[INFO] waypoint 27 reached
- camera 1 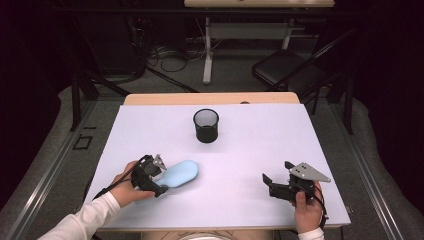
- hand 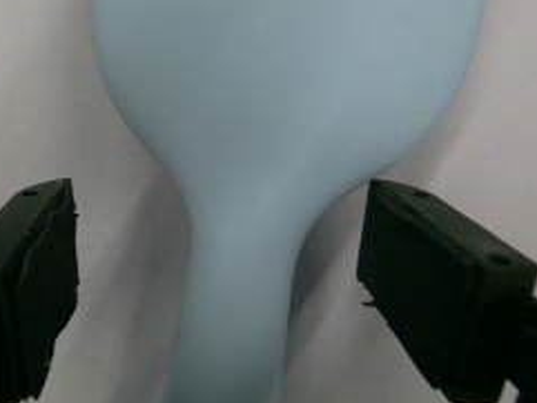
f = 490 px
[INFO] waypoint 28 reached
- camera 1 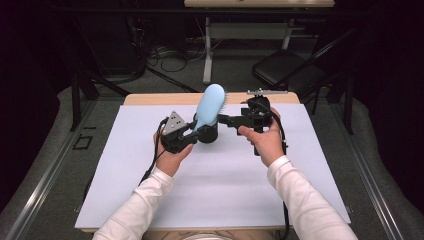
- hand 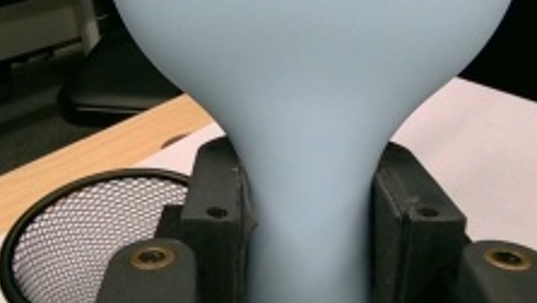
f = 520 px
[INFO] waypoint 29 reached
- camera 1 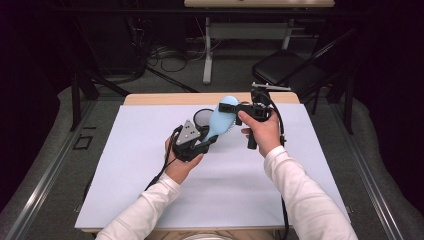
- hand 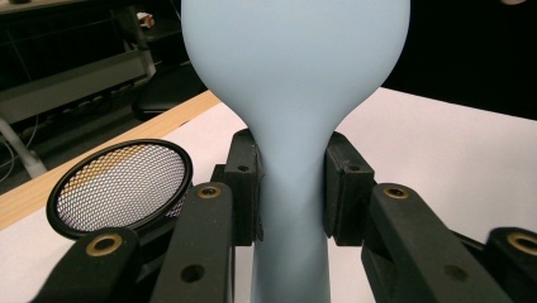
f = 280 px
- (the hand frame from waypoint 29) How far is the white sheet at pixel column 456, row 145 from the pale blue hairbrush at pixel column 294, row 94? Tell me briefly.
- ~0.343 m
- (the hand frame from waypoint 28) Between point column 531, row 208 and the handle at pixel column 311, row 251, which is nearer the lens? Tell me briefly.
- The handle at pixel column 311, row 251 is nearer the lens.
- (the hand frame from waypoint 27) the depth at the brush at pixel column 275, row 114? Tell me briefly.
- It's roughly 0.088 m from the lens.
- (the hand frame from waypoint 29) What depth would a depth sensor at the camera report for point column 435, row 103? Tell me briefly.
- 0.429 m.
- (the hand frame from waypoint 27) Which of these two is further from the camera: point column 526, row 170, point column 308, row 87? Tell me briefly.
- That would be point column 526, row 170.
